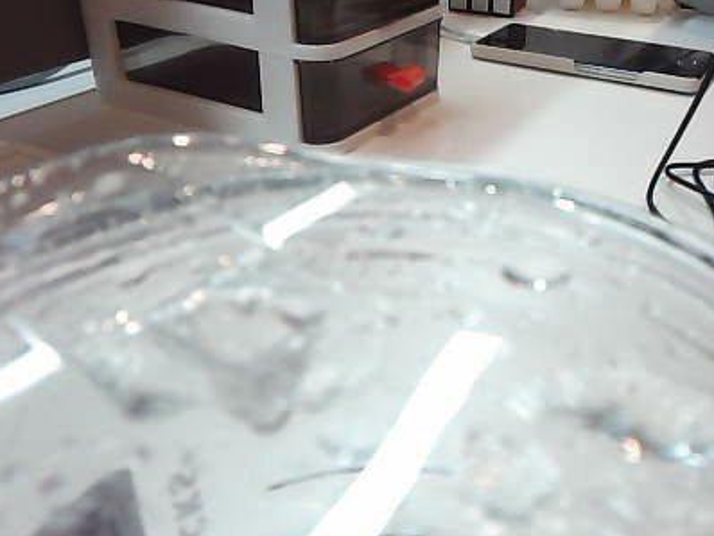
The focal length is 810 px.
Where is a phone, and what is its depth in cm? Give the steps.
Pixel: (637, 63)
Edges: (480, 38), (704, 73)
Span in pixels = sqrt((704 - 480)^2 + (73 - 38)^2) = 227 px
Physical span ≈ 16.0 cm
Depth = focal length * physical span / span in pixels = 810 * 16.0 / 227 = 57.1 cm
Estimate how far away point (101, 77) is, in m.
0.456
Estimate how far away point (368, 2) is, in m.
0.407
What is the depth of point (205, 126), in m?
0.436
